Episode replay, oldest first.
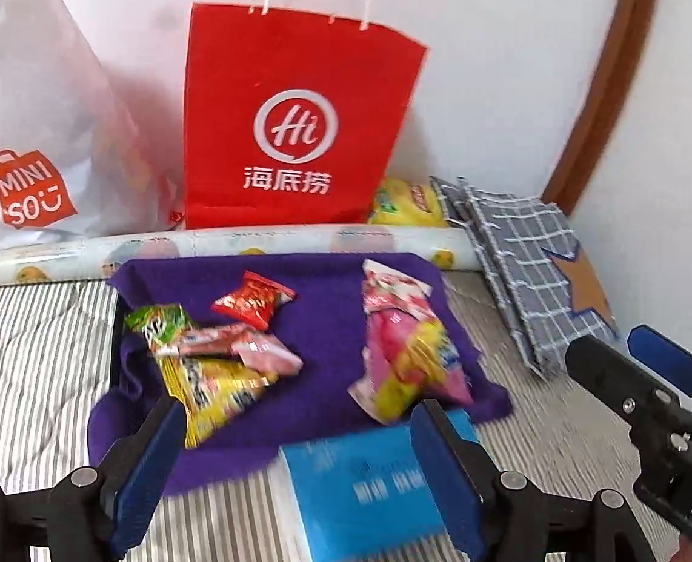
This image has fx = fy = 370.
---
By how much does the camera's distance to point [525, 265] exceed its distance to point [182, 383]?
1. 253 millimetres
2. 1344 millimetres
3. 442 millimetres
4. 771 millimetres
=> 1
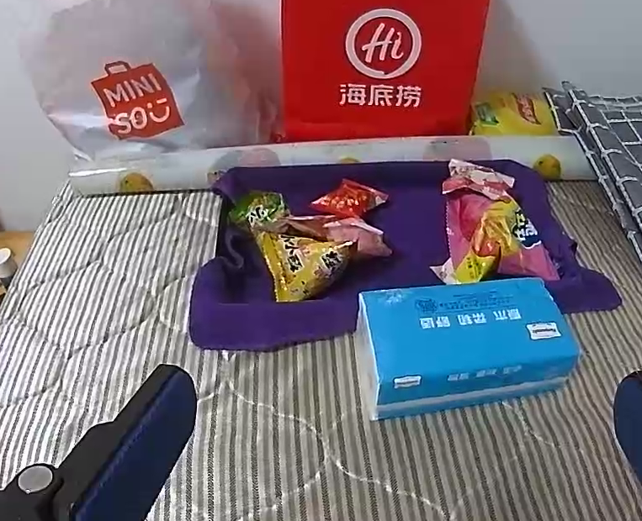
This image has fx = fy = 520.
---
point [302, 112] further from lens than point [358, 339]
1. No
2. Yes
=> 2
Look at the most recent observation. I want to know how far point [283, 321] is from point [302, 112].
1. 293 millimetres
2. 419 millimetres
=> 1
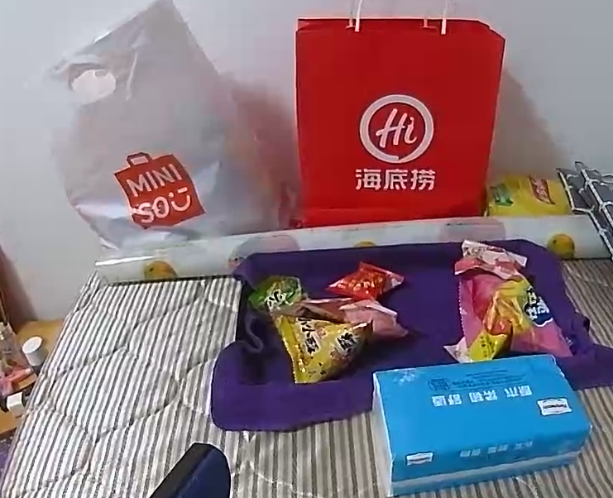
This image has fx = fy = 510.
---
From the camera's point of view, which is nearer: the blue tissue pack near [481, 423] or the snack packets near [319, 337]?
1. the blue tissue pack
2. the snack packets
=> 1
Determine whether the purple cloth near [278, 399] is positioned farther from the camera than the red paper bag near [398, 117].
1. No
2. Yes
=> 1
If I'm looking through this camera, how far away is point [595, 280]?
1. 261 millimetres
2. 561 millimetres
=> 2
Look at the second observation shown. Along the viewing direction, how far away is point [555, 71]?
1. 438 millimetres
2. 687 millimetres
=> 2
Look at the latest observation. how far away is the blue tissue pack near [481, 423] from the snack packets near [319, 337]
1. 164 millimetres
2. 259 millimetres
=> 1
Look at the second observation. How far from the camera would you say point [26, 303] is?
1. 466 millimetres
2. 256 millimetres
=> 1
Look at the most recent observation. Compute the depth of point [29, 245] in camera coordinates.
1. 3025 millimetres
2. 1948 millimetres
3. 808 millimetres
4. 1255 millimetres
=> 3
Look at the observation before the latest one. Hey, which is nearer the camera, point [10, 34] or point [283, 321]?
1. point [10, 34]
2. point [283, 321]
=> 2
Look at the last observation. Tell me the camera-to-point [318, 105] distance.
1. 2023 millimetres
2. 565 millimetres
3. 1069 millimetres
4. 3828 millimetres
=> 2
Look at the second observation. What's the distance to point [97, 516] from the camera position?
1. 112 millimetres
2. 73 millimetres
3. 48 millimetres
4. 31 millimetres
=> 2
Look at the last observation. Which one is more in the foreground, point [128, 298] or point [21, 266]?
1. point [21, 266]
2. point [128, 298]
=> 2
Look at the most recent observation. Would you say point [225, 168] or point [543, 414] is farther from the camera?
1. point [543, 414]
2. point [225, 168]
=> 2
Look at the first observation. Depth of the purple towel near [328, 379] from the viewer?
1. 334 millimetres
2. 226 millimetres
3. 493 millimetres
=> 1
